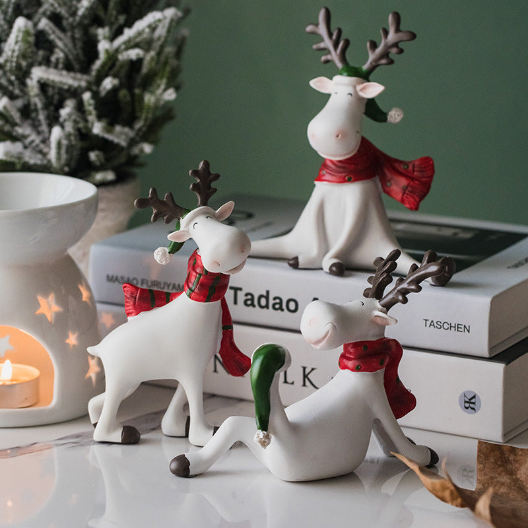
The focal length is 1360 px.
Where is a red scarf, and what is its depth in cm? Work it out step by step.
Location: (198, 293)
Opposite edges: (125, 282), (249, 359)
Size in pixels = sqrt((249 - 125)^2 + (359 - 282)^2) = 146 px
Actual size ≈ 7.8 cm
Depth = focal length * actual size / size in pixels = 1360 * 7.8 / 146 = 72.7 cm
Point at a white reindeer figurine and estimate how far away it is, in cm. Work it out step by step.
Location: (175, 321)
Opposite edges: (136, 441), (217, 174)
Size in pixels = sqrt((217 - 136)^2 + (441 - 174)^2) = 279 px
Actual size ≈ 14.8 cm
Depth = focal length * actual size / size in pixels = 1360 * 14.8 / 279 = 72.1 cm
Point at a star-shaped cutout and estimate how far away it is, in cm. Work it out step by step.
Location: (92, 369)
Opposite edges: (92, 357), (94, 386)
Size in pixels = sqrt((94 - 92)^2 + (386 - 357)^2) = 29 px
Actual size ≈ 1.6 cm
Depth = focal length * actual size / size in pixels = 1360 * 1.6 / 29 = 75.0 cm
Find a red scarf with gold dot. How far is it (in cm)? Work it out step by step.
Location: (387, 170)
Opposite edges: (323, 162), (430, 182)
Size in pixels = sqrt((430 - 323)^2 + (182 - 162)^2) = 109 px
Actual size ≈ 6.2 cm
Depth = focal length * actual size / size in pixels = 1360 * 6.2 / 109 = 77.4 cm
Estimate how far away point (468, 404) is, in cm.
73.9
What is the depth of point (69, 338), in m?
0.757
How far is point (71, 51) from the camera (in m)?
0.942
